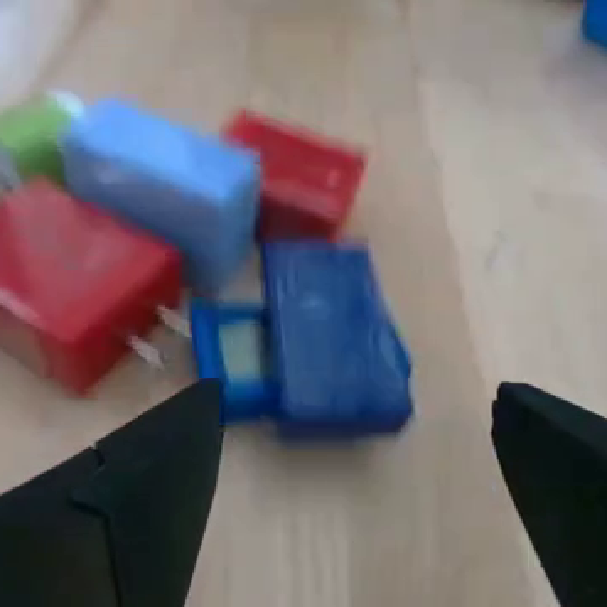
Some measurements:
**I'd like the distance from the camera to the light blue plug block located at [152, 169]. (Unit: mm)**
Looks like 160 mm.

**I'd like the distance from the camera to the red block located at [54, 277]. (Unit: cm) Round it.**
That's 15 cm.

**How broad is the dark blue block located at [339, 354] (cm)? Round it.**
Probably around 4 cm.

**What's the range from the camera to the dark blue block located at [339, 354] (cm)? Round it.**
Close to 15 cm.

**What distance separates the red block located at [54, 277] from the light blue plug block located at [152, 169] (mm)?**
The distance is about 42 mm.

